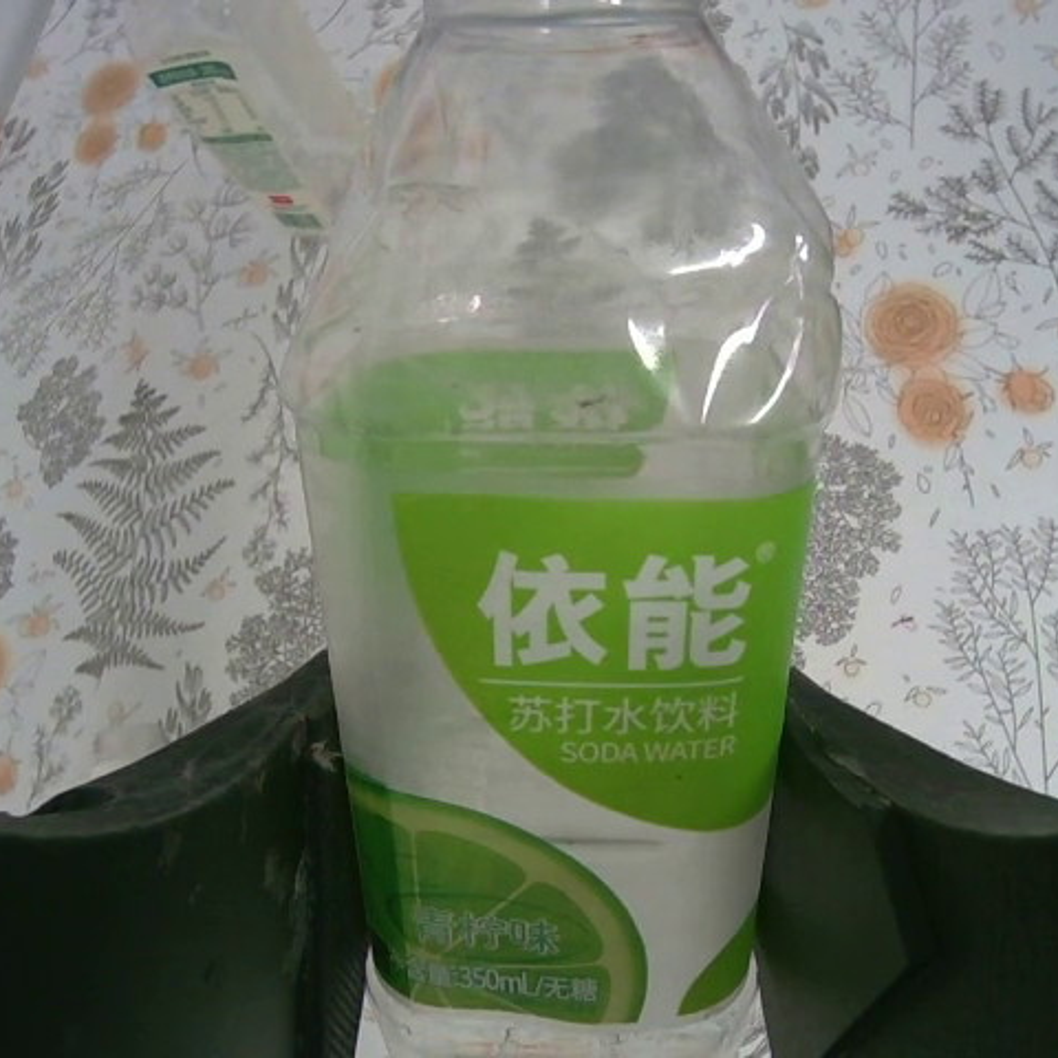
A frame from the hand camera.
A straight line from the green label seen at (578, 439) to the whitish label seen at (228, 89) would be 36.5 cm long.
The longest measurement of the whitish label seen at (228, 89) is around 10.8 cm.
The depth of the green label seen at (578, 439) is 7.9 cm.
